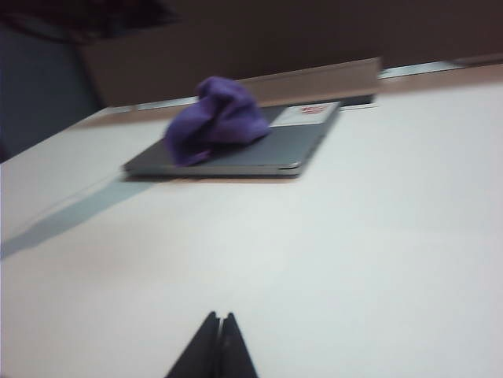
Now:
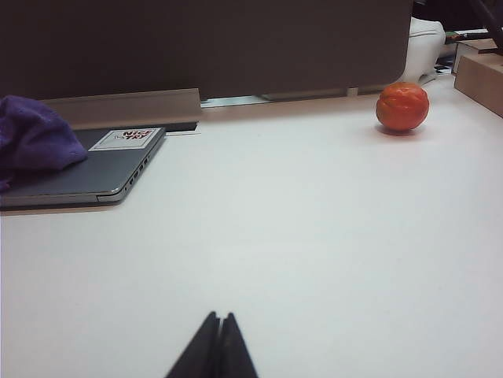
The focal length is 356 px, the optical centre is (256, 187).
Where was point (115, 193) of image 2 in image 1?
[294, 167]
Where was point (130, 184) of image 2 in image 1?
[307, 158]
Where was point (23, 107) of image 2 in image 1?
[221, 87]
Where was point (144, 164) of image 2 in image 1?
[320, 139]
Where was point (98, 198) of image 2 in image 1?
[279, 170]
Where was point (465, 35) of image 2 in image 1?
out of view
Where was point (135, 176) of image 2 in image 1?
[312, 151]
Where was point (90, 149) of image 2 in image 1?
[273, 124]
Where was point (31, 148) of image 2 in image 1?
[226, 124]
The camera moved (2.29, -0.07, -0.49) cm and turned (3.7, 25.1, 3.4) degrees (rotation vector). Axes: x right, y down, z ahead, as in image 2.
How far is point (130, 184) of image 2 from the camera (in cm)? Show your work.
Match in image 1: (307, 158)
Lens distortion: small
With the camera's turn undone = (307, 158) rotated by (-3.7, -25.1, -3.4) degrees = (146, 183)
Parallax in x = 146 - 130 = 16 px
Pixels from centre = 146 - 256 = -110 px
Depth = (focal length · move right - pixels from centre · move ahead) / parallax = (356 · 2.29 - (-110) · (-0.49)) / 16 = (815.24 - 53.9) / 16 = 761.34 / 16 = 47.6 cm
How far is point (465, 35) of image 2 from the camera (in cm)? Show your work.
Match in image 1: out of view, so can't triangulate
Depth by eye ≈ 88.4 cm
